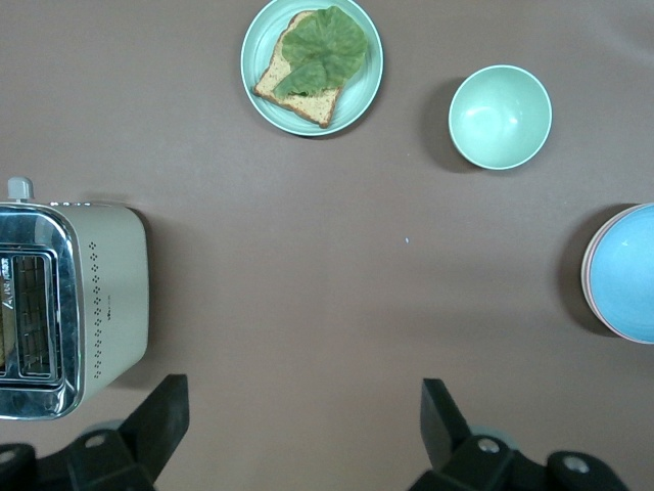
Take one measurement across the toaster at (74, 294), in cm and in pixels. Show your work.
Actual size ≈ 24.7 cm
Edges: (74, 203), (74, 409)
Size in the image = 409 - 203 = 206 px
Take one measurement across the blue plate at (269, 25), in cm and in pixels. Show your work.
Actual size ≈ 19.9 cm
Edges: (241, 68), (382, 68)
Size in the image = 382 - 241 = 141 px
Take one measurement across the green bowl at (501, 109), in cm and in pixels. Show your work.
Actual size ≈ 13.6 cm
Edges: (500, 65), (500, 169)
Size in the image = 169 - 65 = 104 px
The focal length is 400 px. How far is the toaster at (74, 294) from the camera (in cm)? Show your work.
Depth = focal length × actual size / size in the image = 400 × 24.7 / 206 = 48.0 cm
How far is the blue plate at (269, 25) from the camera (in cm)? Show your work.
Depth = focal length × actual size / size in the image = 400 × 19.9 / 141 = 56.5 cm
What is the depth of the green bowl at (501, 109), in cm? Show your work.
Depth = focal length × actual size / size in the image = 400 × 13.6 / 104 = 52.3 cm
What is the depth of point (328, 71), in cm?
53.9
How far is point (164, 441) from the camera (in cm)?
12.9
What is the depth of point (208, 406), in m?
0.63
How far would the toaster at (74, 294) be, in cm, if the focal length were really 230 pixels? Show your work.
Depth = focal length × actual size / size in the image = 230 × 24.7 / 206 = 27.6 cm
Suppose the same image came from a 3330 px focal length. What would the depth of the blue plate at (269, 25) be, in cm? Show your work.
Depth = focal length × actual size / size in the image = 3330 × 19.9 / 141 = 470.0 cm
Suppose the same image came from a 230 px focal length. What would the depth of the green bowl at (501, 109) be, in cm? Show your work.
Depth = focal length × actual size / size in the image = 230 × 13.6 / 104 = 30.1 cm
